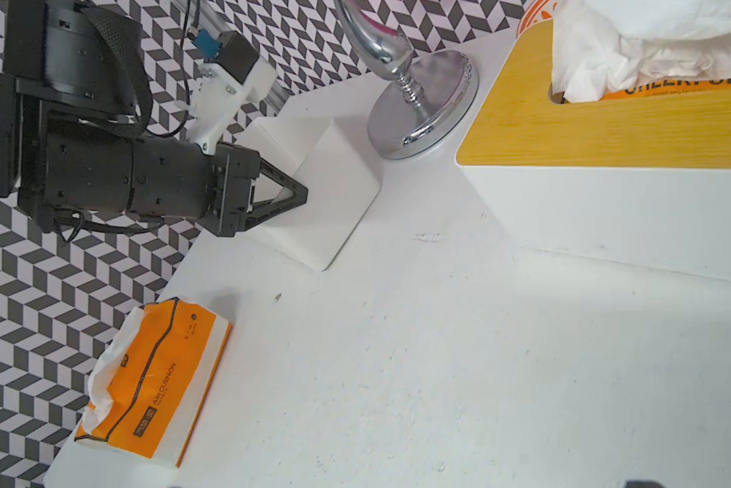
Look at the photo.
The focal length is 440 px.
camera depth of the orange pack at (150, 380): 44.3 cm
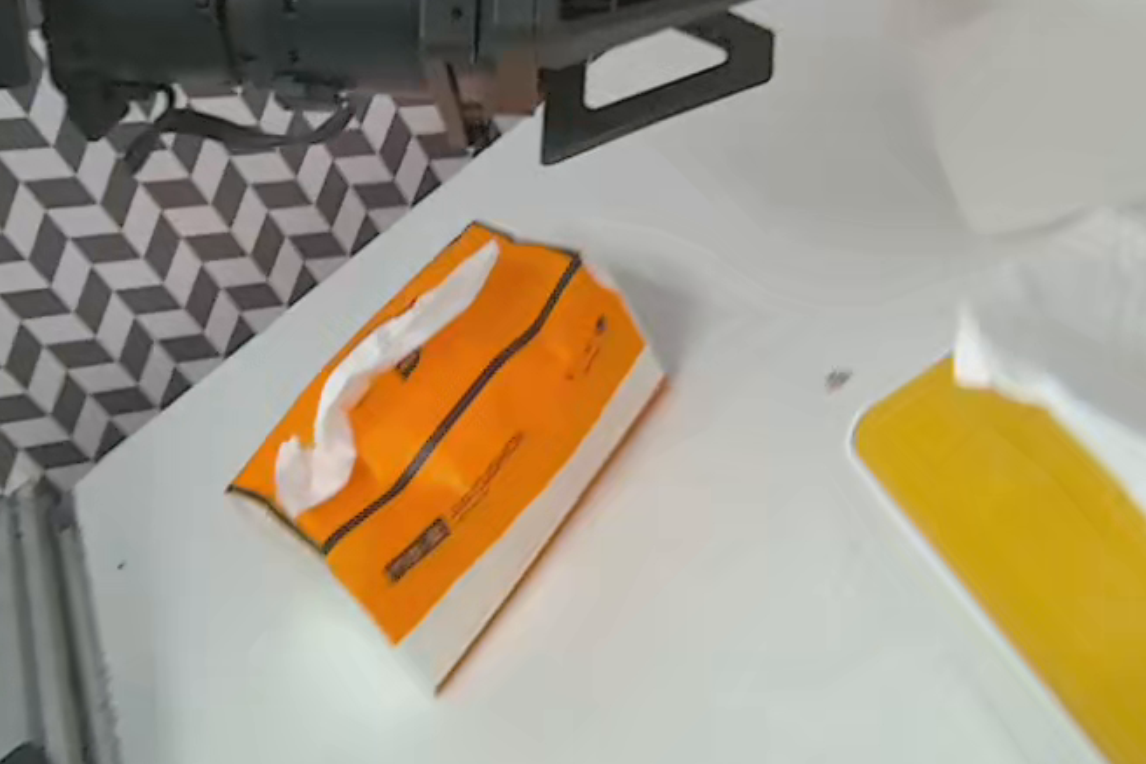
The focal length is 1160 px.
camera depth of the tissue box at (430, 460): 42.7 cm
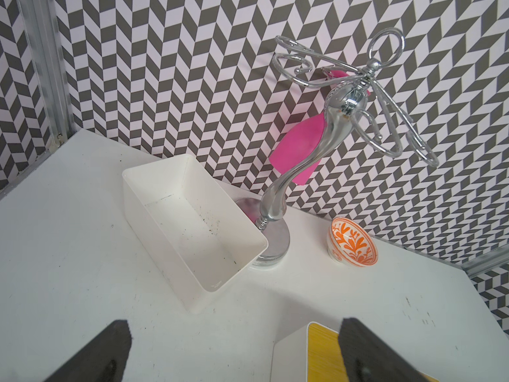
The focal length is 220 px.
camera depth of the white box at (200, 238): 42.1 cm
